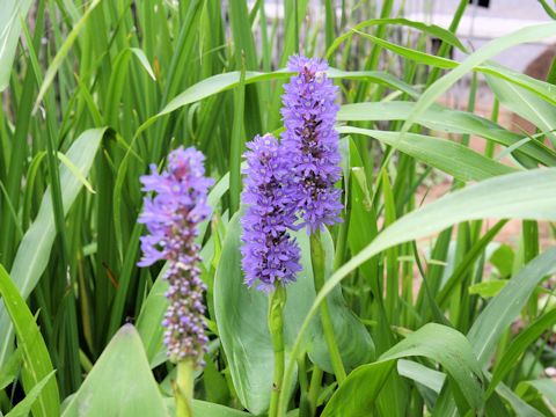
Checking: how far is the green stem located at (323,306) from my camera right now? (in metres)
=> 0.744
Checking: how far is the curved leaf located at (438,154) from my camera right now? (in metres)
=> 0.827
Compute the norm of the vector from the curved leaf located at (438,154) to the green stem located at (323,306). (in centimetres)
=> 14.1
